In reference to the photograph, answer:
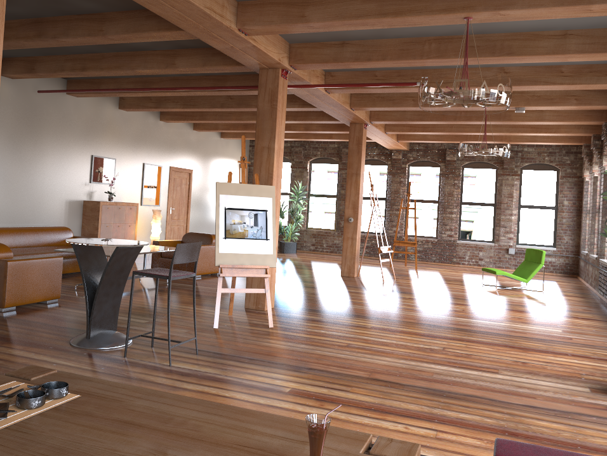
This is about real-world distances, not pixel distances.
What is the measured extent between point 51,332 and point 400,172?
11873mm

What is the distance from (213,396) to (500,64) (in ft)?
19.0

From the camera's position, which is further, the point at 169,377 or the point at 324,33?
the point at 324,33

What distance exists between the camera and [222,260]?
243 inches

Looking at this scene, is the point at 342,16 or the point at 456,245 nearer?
the point at 342,16

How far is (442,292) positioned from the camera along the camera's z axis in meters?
9.88

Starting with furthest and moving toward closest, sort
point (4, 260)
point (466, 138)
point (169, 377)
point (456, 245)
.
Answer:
point (456, 245)
point (466, 138)
point (4, 260)
point (169, 377)

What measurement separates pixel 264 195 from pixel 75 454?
16.0 ft

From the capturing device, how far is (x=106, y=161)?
11230mm

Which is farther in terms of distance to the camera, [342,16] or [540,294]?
[540,294]

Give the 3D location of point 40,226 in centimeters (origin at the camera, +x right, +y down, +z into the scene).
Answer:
(-447, -2, 952)

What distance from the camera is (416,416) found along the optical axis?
3.82m

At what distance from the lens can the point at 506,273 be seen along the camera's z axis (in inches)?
423

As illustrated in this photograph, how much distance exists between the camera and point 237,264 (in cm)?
621

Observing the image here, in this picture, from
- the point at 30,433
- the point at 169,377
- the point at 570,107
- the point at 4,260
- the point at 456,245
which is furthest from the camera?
the point at 456,245

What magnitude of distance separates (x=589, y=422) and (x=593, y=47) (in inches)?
153

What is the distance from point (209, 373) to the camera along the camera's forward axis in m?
4.45

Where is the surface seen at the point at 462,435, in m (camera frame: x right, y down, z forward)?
(0.98, 1.27, 3.55)

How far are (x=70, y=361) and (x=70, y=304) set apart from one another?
2.44 m

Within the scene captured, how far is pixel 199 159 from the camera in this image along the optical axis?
14.6 meters

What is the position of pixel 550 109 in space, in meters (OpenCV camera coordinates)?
(3.91, -1.88, 8.87)

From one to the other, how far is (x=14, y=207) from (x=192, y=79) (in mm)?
3618

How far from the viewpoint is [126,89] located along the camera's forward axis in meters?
8.83
